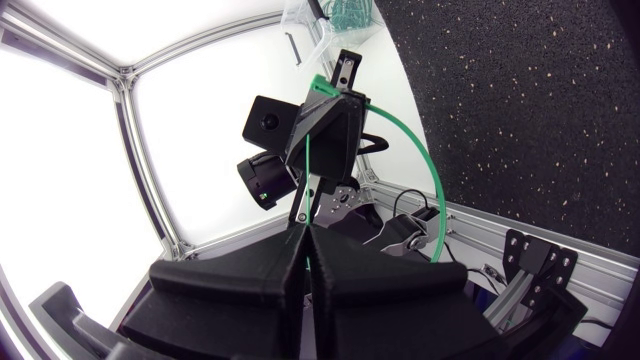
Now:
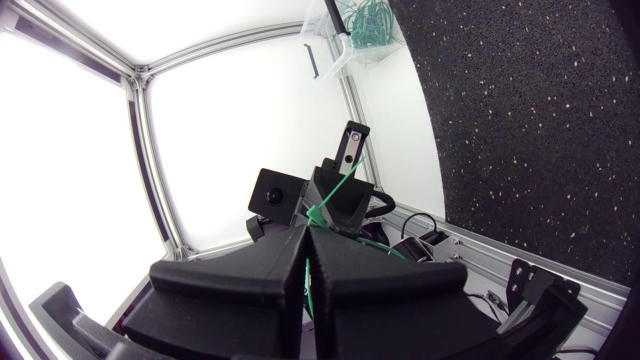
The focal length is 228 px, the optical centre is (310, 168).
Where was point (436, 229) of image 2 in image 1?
[427, 205]
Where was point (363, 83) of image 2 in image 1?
hidden
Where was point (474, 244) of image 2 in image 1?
[466, 218]
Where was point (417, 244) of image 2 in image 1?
[409, 221]
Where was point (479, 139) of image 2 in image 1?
[463, 113]
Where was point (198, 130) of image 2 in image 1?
[186, 125]
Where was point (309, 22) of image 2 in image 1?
[289, 11]
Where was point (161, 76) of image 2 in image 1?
[146, 75]
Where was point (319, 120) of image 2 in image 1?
hidden
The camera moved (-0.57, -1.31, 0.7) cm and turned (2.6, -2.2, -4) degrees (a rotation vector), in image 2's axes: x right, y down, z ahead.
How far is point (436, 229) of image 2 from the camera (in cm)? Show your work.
Match in image 1: (427, 205)
Lens distortion: too large to triangulate
Depth by eye ≈ 46.0 cm
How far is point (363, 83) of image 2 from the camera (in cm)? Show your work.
Match in image 1: hidden, so can't triangulate
Depth by eye ≈ 70.2 cm
